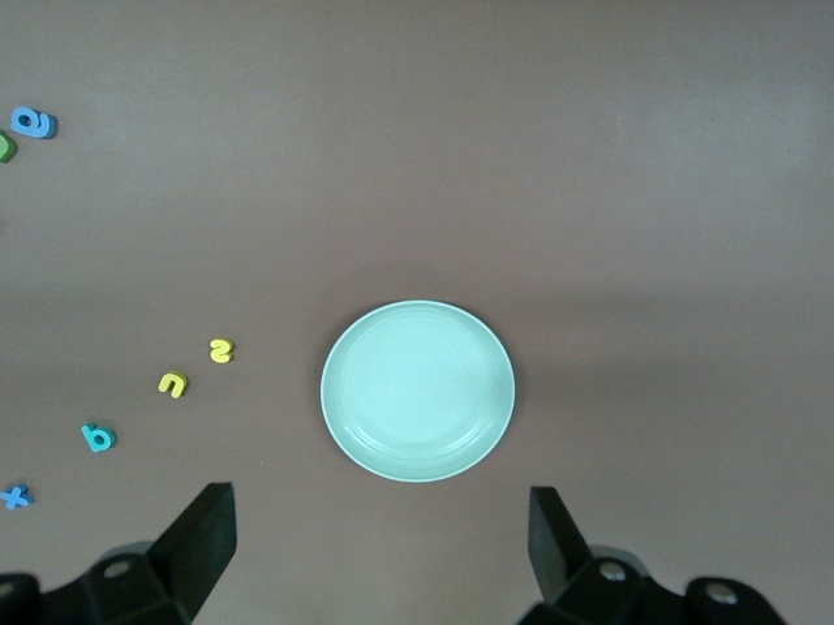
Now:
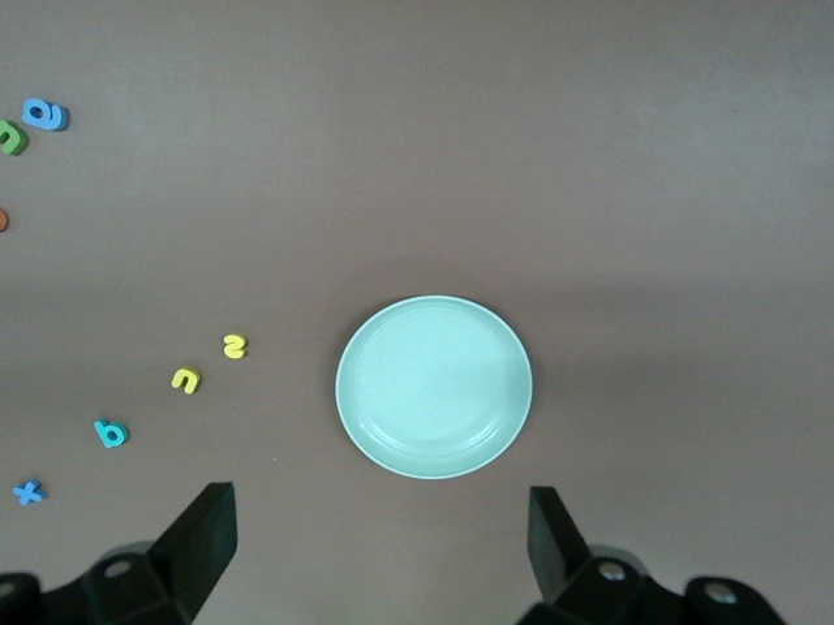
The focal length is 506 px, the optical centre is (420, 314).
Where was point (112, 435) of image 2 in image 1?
[99, 439]
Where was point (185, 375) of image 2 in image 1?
[172, 379]
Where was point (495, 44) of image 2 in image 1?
[476, 54]
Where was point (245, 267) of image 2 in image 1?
[231, 273]
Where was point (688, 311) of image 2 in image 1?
[669, 315]
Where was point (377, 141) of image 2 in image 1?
[360, 148]
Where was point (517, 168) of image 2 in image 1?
[499, 175]
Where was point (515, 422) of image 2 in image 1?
[498, 426]
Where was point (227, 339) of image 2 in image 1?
[213, 343]
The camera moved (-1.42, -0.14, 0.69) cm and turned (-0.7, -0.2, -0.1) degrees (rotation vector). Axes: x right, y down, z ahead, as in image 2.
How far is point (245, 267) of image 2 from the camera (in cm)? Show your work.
In image 1: (231, 273)
Lens distortion: small
With the camera's turn undone = (231, 273) rotated by (0.7, 0.2, 0.1) degrees = (233, 266)
Parallax in x = 233 − 245 = -12 px
Pixels from centre = 233 − 420 = -187 px
Depth = (focal length × move right − pixels from centre × move ahead) ÷ parallax = (506 × (-1.42) − (-187) × 0.69) ÷ (-12) = (-718.52 − (-129.03)) ÷ (-12) = -589.49 ÷ (-12) = 49.1 cm
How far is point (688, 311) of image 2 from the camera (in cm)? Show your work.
In image 1: (669, 315)
Lens distortion: small
With the camera's turn undone = (669, 315) rotated by (0.7, 0.2, 0.1) degrees = (671, 309)
Parallax in x = 671 − 688 = -17 px
Pixels from centre = 671 − 420 = 251 px
Depth = (focal length × move right − pixels from centre × move ahead) ÷ parallax = (506 × (-1.42) − 251 × 0.69) ÷ (-17) = (-718.52 − 173.19) ÷ (-17) = -891.71 ÷ (-17) = 52.5 cm
